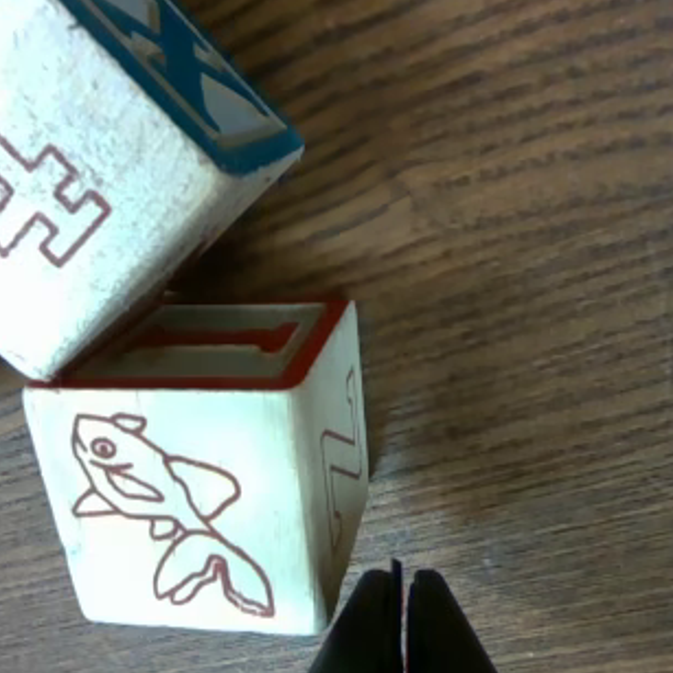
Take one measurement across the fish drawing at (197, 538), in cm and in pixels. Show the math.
Actual size ~ 2.9 cm
Opposite edges: (78, 417), (271, 614)
Size in the image = sqrt((271 - 78)**2 + (614 - 417)**2) = 276 px
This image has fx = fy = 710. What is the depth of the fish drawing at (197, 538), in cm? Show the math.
Depth = focal length * actual size / size in the image = 710 * 2.9 / 276 = 7.5 cm
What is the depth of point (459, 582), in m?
0.111
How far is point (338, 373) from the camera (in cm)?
8.4
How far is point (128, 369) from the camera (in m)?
0.074
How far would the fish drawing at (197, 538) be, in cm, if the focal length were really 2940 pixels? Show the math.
Depth = focal length * actual size / size in the image = 2940 * 2.9 / 276 = 30.9 cm
